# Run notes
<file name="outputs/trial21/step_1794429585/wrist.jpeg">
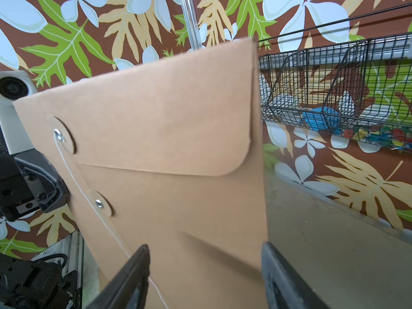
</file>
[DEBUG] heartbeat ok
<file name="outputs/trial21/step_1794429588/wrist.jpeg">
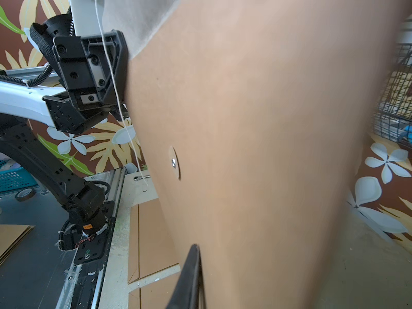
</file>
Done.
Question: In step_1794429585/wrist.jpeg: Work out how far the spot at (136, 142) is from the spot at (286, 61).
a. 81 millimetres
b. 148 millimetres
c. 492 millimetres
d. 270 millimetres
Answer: c

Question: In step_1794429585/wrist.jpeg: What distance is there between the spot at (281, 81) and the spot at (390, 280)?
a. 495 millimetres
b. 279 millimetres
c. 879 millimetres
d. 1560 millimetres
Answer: a

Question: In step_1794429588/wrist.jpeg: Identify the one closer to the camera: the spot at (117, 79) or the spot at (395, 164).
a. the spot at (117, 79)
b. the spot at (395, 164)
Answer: a

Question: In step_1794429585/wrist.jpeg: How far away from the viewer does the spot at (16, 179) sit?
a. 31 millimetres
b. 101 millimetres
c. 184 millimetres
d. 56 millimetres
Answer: c

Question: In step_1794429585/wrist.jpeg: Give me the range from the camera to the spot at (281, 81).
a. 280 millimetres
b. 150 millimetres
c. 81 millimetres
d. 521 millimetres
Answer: d

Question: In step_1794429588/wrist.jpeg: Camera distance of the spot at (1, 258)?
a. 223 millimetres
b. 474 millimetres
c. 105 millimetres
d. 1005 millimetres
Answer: b

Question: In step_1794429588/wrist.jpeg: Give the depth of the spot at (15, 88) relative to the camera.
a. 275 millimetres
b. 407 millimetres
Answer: a

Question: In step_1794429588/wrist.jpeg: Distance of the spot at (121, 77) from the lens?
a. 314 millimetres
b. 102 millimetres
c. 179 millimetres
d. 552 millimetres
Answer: c

